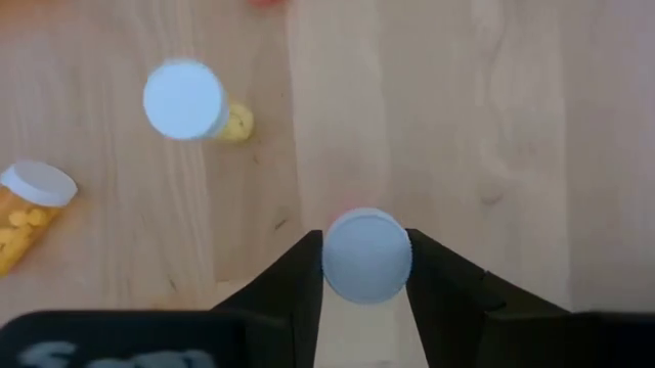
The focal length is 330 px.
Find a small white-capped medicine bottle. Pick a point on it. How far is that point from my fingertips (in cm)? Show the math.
Where the fingertips would meet: pixel (361, 242), depth ≈ 10.9 cm
Small white-capped medicine bottle: pixel (191, 112), depth ≈ 10.9 cm
Forward = object depth − fingertip depth = 10.9 − 10.9 = 0.0 cm
Right of the fingertips ≈ -5.6 cm
Down from the fingertips ≈ -4.3 cm
Straight-line distance = √(forward² + right² + down²) = √(0.0² + (-5.6)² + (-4.3)²) = 7.1 cm
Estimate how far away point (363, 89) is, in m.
0.169
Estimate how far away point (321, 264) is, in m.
0.090
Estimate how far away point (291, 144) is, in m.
0.170
